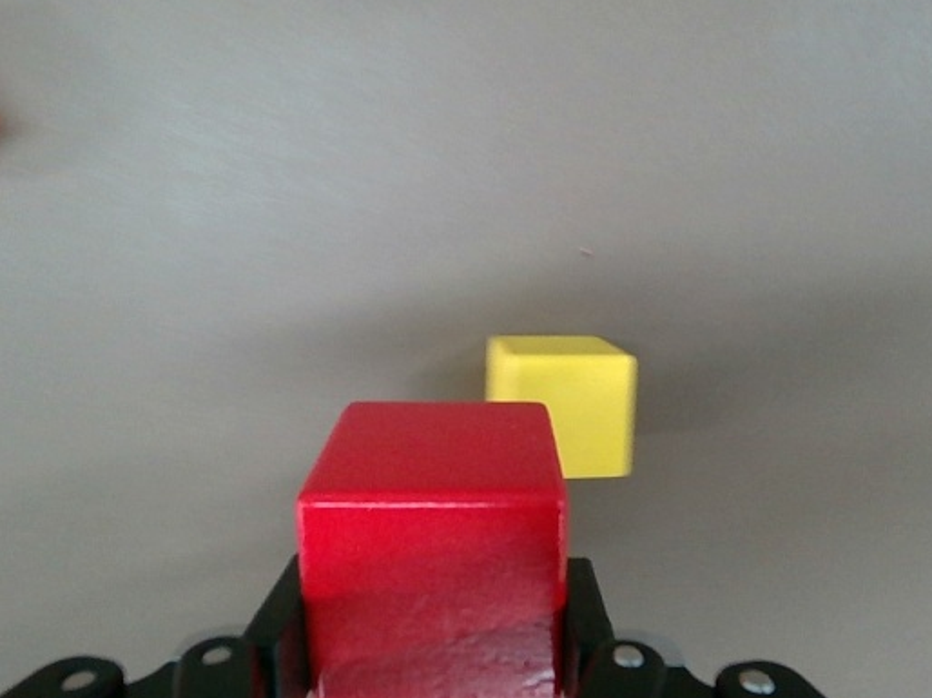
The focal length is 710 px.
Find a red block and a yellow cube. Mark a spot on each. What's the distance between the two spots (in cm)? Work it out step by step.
Red block: at (432, 504), depth ≈ 13.0 cm
Yellow cube: at (584, 378), depth ≈ 26.2 cm
Offset across the image ≈ 4.9 cm
Depth offset = 26.2 - 13.0 = 13.2 cm
Straight-line distance = √(offset across the image² + depth offset²) = √(4.9² + 13.2²) = 14.1 cm
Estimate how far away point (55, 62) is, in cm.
27.3
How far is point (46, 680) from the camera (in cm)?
10.6
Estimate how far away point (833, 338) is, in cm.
33.4
